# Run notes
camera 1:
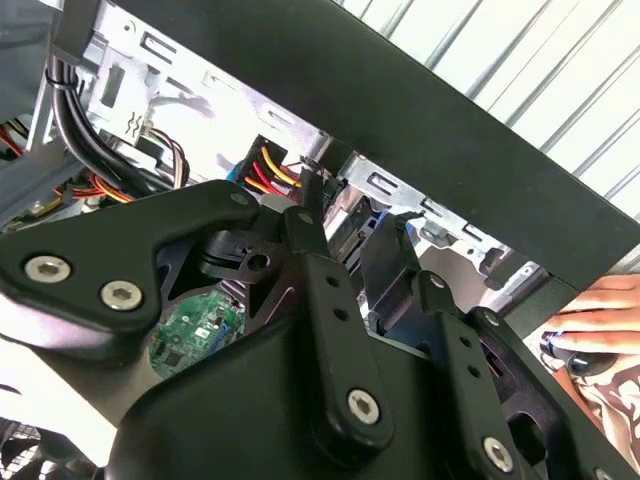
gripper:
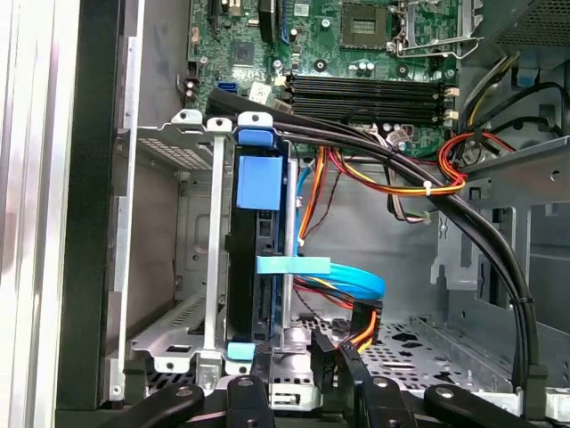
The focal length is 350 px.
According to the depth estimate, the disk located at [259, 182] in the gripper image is 0.17 m from the camera.
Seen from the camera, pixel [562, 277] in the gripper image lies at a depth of 0.23 m.
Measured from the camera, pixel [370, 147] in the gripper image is 0.25 m away.
